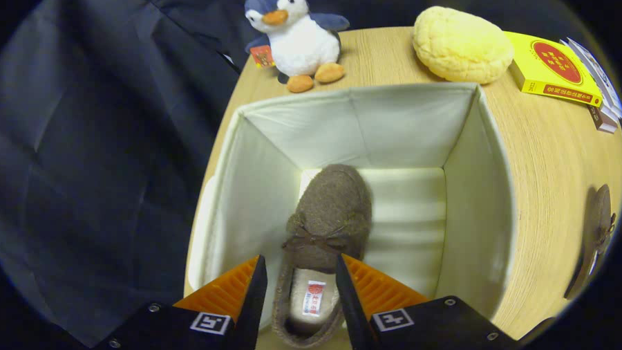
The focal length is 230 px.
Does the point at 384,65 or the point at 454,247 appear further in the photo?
the point at 384,65

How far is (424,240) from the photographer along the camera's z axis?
214 mm

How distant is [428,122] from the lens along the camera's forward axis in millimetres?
166

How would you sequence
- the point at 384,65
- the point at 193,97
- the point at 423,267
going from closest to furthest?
1. the point at 423,267
2. the point at 384,65
3. the point at 193,97

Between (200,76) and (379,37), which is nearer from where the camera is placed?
(379,37)

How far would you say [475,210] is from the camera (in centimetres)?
13.7

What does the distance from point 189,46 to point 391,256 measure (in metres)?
0.798

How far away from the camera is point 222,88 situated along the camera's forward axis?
704 mm

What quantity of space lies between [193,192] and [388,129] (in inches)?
30.04

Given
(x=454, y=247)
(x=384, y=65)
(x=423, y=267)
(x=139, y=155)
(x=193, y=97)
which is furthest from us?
(x=193, y=97)

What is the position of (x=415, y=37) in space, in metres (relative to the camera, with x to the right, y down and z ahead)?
(0.169, -0.247, 0.267)

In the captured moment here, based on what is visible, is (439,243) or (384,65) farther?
(384,65)

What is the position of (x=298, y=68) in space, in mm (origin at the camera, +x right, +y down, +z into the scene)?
(-18, -200, 335)

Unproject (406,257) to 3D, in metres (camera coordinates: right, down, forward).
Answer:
(0.104, 0.103, 0.216)

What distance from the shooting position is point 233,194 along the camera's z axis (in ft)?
0.558

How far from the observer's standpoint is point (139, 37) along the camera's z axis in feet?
1.303

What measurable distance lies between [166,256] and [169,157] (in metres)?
0.397

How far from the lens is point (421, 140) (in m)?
0.191

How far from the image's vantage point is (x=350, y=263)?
12.9 centimetres

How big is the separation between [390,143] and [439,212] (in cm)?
10.6

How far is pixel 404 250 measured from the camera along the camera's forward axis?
0.219 metres

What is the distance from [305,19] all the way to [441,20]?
20.7cm

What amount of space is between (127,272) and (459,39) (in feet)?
3.265
